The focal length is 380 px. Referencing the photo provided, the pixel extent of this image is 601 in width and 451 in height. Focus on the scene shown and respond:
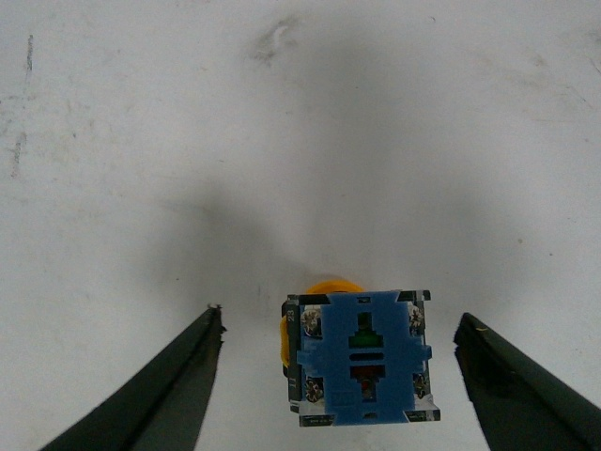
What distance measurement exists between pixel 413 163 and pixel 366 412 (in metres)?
0.124

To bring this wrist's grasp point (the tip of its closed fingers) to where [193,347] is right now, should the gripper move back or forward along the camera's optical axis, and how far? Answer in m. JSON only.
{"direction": "back", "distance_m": 0.021}

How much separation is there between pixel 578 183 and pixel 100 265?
0.225 meters

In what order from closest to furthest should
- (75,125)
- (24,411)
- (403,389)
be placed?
(403,389), (24,411), (75,125)

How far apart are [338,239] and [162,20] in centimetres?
14.2

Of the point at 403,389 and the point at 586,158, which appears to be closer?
the point at 403,389

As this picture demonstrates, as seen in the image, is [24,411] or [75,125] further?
[75,125]

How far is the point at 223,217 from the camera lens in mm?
170

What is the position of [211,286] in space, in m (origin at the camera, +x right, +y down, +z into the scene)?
(-0.039, 0.024, 0.164)

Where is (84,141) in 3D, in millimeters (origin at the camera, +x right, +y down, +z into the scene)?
(-102, -42, 176)

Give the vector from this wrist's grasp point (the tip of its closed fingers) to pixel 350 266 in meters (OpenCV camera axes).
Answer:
(0.013, -0.006, 0.065)

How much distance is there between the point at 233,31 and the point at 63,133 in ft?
0.317

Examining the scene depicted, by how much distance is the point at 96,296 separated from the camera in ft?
0.532

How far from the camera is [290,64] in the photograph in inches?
7.29

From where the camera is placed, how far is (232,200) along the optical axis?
6.75 inches

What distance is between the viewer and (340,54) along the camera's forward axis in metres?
0.187

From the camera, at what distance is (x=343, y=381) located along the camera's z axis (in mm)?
85

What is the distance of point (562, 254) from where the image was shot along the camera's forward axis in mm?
170

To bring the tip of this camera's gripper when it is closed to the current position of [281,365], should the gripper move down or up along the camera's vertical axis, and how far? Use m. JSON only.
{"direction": "down", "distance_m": 0.035}

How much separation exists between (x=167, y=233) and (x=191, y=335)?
0.093 m

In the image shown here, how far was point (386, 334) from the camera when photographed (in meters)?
0.087

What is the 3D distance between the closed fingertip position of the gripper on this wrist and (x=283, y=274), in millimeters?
66

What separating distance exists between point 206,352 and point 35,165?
0.146m

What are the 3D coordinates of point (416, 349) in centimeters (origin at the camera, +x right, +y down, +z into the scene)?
(2.7, 2.7, 8.6)

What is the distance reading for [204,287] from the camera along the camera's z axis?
16.4 cm

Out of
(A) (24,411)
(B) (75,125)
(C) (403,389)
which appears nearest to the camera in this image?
(C) (403,389)
